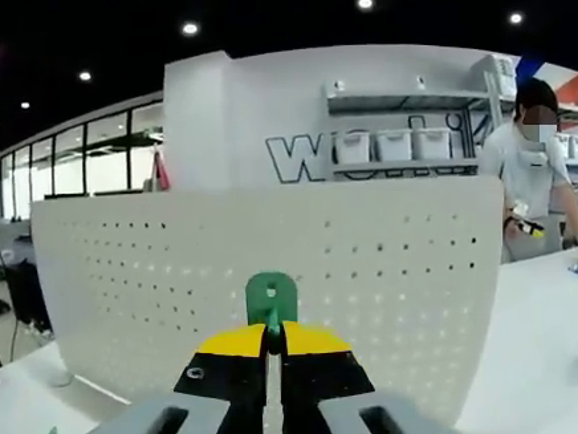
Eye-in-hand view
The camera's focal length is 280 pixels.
Looking through the camera, the green hook near [271, 297] is about 0.127 m away.
In the comparison between the spot at [418, 398] and the spot at [398, 65], the closer to the camera is the spot at [418, 398].
From the lens, the plate near [402, 276] is about 0.260 m away.
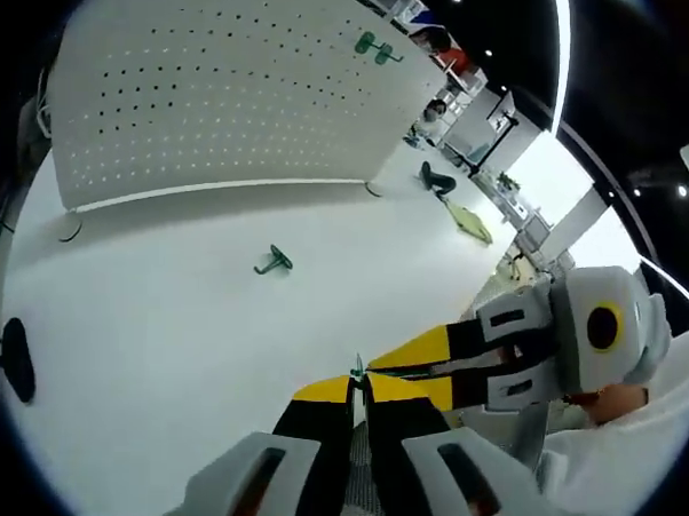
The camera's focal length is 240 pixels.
Looking through the camera, the white pegboard mounting plate near [212, 85] is about 0.223 m away.
In the comparison between the spot at [425, 262] and the spot at [149, 293], the closer to the camera is the spot at [149, 293].
From the lens, the spot at [256, 150] is about 0.368 m away.
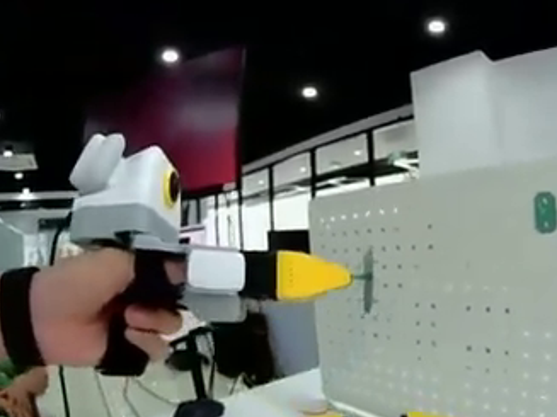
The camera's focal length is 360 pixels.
Looking through the camera, the spot at [370, 160] is about 4.210 m away.
In the comparison between the spot at [435, 371] and the spot at [302, 181], the closer to the camera is the spot at [435, 371].
From the lens, the spot at [324, 266] is about 0.212 m away.
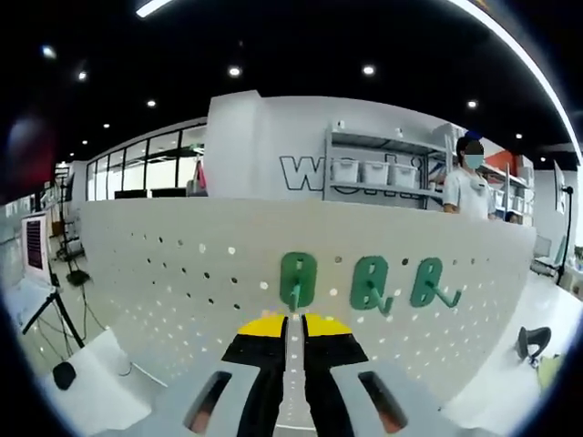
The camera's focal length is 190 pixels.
Looking through the camera, the spot at [312, 309] is about 0.138 m away.
In the comparison between the spot at [236, 320] and the spot at [416, 151], the closer to the camera is the spot at [236, 320].
From the lens, the white pegboard plate near [164, 274] is about 0.154 m away.
